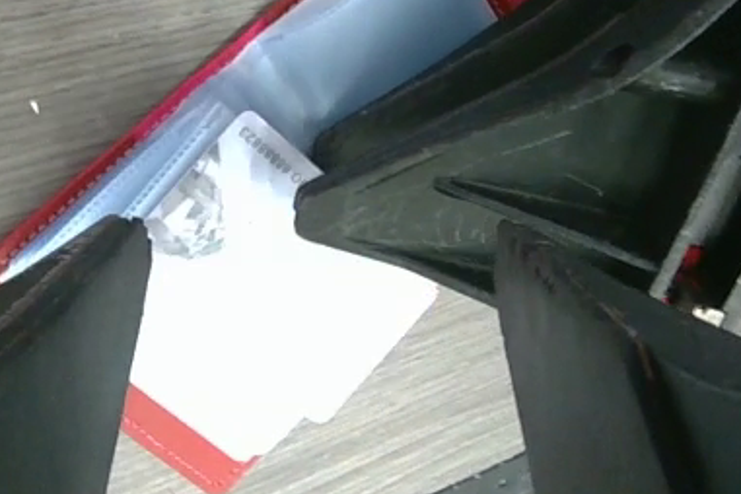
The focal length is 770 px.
Is the white credit card at (267, 325) at a distance of less than 200 mm from the tips of the gripper fingers? Answer: Yep
Is the red cover at (150, 424) at a distance of less than 66 mm from the tips of the gripper fingers? Answer: Nope
